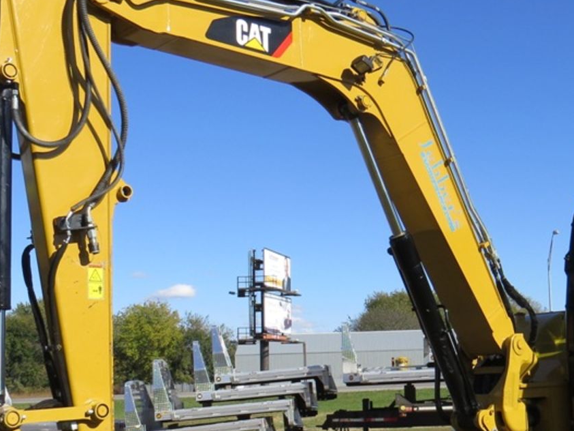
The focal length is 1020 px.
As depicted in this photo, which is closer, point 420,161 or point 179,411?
point 420,161

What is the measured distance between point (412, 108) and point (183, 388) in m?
22.9

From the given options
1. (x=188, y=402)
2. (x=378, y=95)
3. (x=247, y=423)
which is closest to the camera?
(x=378, y=95)

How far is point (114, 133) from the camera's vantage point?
21.0 ft

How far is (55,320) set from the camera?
5.89 meters

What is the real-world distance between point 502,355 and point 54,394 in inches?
147

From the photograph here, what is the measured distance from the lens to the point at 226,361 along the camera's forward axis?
23943 millimetres

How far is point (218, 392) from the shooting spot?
21.6 metres

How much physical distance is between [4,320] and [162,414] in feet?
51.4

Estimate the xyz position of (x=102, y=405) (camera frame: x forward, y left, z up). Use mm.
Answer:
(5911, 1063, -1097)

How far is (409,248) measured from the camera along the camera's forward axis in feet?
26.6

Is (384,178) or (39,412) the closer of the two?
(39,412)

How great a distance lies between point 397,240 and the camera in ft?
26.8

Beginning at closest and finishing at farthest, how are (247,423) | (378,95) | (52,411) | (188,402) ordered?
(52,411)
(378,95)
(247,423)
(188,402)

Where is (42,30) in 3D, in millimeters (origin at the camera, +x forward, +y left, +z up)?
(6300, 1452, 1097)

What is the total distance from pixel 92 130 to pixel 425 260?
10.00ft

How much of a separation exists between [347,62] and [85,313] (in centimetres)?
305

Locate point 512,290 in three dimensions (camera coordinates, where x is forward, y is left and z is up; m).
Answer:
(8.44, -1.90, -0.63)

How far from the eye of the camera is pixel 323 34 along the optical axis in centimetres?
778

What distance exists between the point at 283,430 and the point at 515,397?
63.0 feet

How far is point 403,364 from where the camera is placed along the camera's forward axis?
2701 centimetres

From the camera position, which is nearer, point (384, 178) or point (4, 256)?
point (4, 256)

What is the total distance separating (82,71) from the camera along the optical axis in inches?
252
